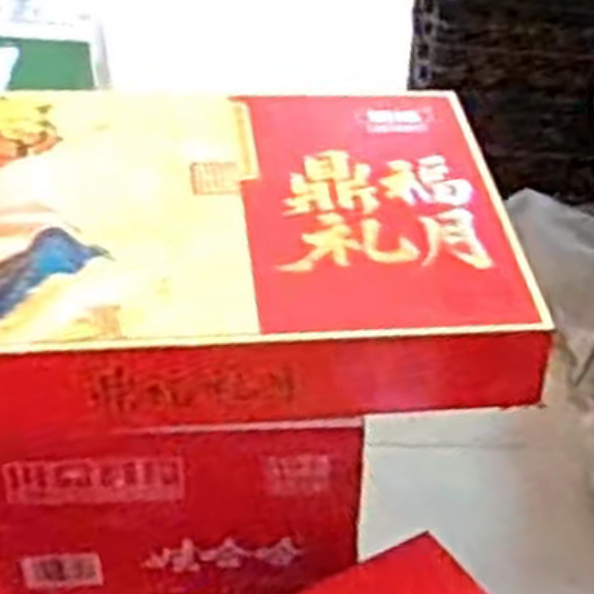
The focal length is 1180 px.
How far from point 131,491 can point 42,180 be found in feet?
0.62

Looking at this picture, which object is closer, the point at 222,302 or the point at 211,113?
the point at 222,302

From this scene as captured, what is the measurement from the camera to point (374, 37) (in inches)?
91.38

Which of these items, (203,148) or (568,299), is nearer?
(203,148)

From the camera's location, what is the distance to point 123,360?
59.6 centimetres

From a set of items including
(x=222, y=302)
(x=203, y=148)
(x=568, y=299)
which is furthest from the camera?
(x=568, y=299)

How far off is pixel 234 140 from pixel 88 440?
0.22 m

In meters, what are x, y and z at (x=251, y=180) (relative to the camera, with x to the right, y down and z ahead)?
(-0.026, -0.068, 0.706)

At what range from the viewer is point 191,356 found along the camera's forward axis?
23.35 inches

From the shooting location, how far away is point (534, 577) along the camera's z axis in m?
1.40

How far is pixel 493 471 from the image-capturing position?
143.9 cm

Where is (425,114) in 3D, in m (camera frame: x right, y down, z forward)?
(0.086, -0.121, 0.789)

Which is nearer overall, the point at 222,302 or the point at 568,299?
the point at 222,302

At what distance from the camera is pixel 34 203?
0.68 meters

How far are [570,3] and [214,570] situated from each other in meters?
1.23

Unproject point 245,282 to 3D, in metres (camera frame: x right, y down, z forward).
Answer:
(-0.026, -0.007, 0.630)

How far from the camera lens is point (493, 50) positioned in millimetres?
1781

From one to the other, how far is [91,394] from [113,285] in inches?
2.28

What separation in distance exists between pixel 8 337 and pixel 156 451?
3.80 inches

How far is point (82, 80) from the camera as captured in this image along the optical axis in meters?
1.09

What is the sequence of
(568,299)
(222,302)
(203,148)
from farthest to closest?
1. (568,299)
2. (203,148)
3. (222,302)

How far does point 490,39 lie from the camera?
1.77 m

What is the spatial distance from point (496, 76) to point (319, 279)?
4.108ft
